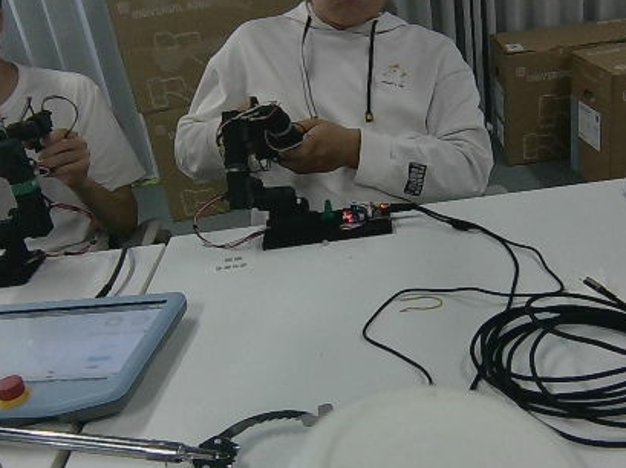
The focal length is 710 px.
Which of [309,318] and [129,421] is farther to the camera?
[309,318]

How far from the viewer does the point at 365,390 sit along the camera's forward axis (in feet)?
2.449

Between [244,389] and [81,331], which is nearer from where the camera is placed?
[244,389]

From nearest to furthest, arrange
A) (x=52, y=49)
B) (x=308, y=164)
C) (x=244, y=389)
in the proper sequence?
1. (x=244, y=389)
2. (x=308, y=164)
3. (x=52, y=49)

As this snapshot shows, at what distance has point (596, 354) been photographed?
73.0cm

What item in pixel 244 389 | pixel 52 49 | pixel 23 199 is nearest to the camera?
pixel 244 389

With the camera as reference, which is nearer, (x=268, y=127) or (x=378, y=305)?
(x=378, y=305)

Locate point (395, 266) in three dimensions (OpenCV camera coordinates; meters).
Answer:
(0.112, 0.045, 0.962)

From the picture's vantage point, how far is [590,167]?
265.2cm

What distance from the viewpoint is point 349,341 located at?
82.9 centimetres

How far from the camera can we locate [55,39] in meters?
3.169

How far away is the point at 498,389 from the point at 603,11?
9.286 feet

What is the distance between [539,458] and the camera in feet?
0.425

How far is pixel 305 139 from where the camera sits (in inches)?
46.23

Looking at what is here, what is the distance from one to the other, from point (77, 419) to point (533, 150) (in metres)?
2.517

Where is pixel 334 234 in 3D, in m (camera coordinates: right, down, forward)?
(0.032, 0.001, 1.063)

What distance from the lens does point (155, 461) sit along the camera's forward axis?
70.5 centimetres

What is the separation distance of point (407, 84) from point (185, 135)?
17.98 inches

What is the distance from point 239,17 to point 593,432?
235.6 centimetres

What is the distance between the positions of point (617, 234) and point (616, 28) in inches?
89.87

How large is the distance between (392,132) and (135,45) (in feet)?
5.488

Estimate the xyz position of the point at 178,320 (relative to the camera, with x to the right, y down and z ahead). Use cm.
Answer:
(-16.7, 10.8, 90.0)

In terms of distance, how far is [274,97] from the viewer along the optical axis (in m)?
1.379
